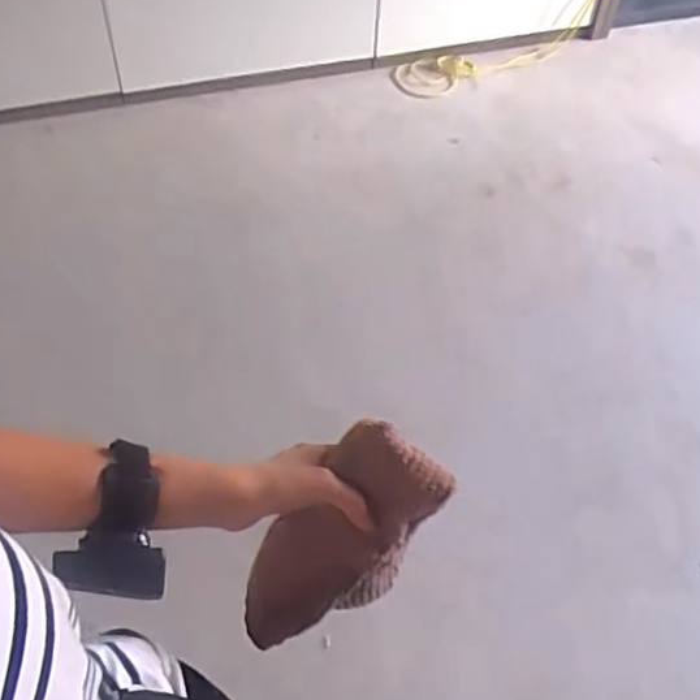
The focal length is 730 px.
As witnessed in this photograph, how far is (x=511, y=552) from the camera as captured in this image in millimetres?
1591

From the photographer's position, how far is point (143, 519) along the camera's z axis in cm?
47.5

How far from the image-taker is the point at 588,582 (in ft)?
5.065

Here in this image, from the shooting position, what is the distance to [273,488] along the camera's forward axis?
1.642ft

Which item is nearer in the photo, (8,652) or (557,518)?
(8,652)

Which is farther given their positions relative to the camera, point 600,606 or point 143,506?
point 600,606

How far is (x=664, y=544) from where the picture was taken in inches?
61.78

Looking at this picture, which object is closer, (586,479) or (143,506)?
(143,506)

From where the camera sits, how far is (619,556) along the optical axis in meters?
1.571

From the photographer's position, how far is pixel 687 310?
2.060 metres

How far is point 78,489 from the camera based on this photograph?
17.88 inches

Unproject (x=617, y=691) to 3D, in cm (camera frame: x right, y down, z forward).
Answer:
(52.0, 66.6, 140.1)

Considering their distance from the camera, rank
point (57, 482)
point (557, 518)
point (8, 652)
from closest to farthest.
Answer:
1. point (8, 652)
2. point (57, 482)
3. point (557, 518)

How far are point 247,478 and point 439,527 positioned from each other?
3.889ft

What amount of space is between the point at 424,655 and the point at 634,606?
443 millimetres

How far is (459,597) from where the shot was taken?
153.2 cm

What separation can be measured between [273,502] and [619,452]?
1.441m

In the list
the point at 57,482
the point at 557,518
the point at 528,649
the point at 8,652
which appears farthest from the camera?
the point at 557,518

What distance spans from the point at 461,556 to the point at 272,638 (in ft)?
3.619

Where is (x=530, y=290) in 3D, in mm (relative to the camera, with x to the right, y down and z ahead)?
(512, -165, 2106)

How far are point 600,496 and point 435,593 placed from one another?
1.502 feet

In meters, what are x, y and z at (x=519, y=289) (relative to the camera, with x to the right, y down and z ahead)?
(0.480, -0.168, 2.094)

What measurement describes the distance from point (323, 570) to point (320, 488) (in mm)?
73
